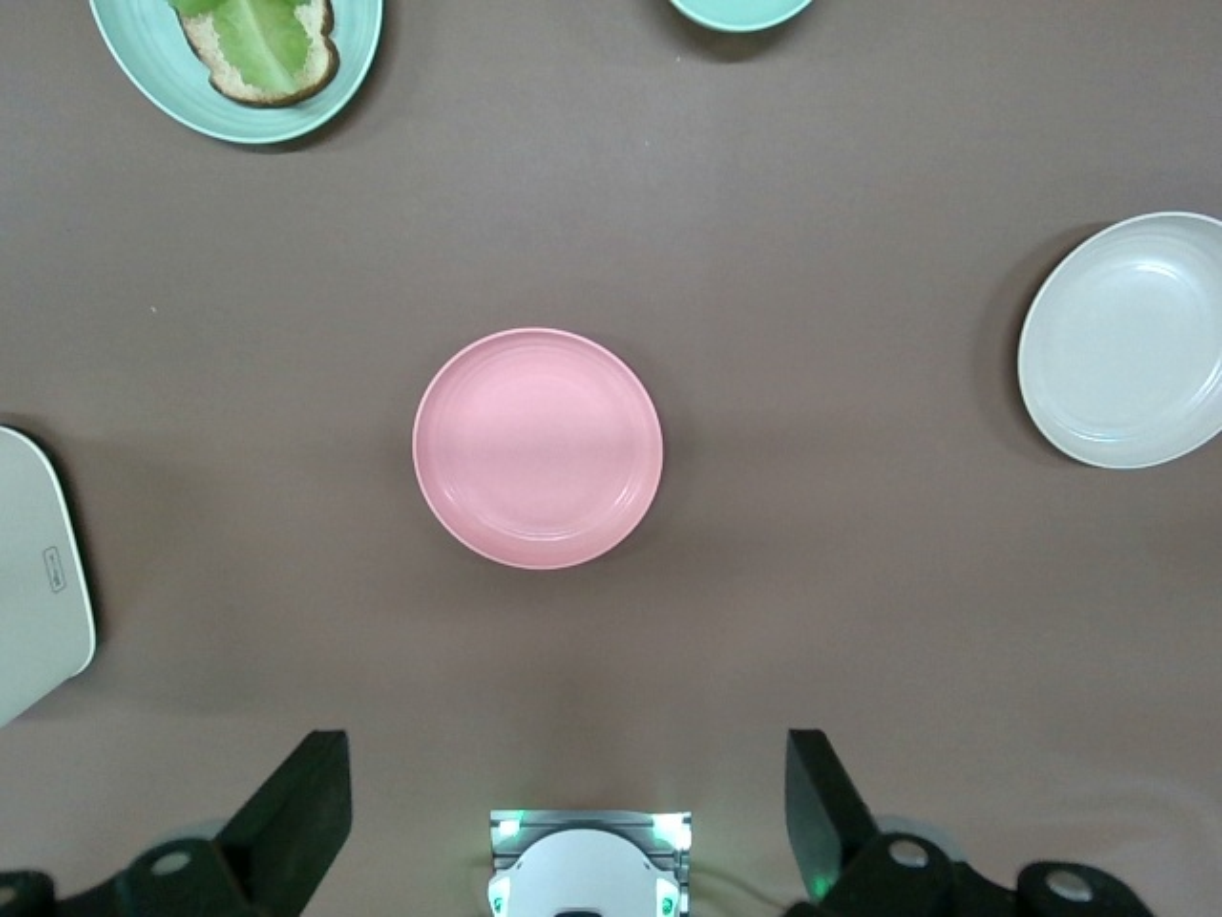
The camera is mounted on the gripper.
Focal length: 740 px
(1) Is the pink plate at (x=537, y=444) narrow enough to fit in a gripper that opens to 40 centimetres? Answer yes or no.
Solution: Yes.
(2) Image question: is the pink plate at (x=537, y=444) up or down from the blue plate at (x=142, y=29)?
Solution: down
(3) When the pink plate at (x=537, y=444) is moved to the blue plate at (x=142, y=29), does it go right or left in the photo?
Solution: left
